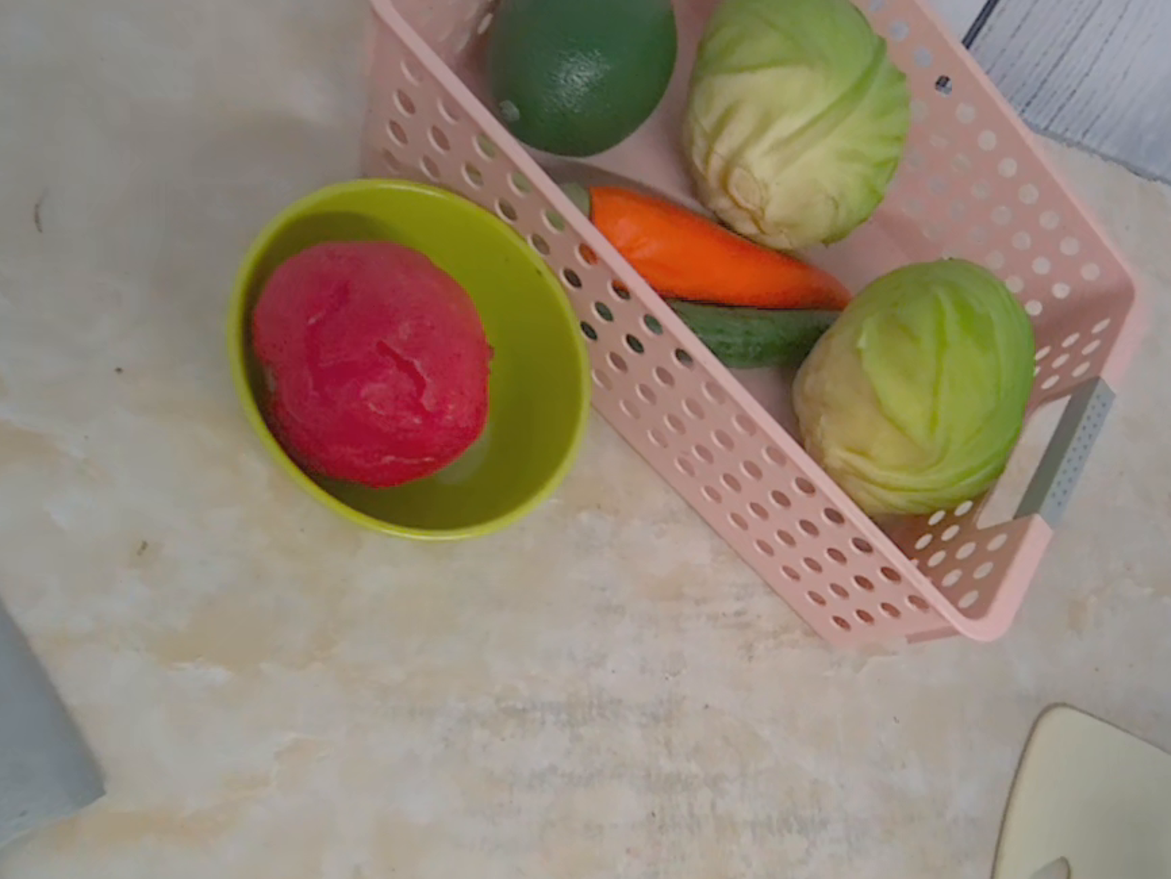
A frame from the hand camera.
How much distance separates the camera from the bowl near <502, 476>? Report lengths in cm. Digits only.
31.0
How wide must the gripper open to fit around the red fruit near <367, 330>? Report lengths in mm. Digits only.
63
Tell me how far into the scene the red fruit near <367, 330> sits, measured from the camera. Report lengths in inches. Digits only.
10.0
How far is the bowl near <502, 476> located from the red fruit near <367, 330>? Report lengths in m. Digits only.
0.072
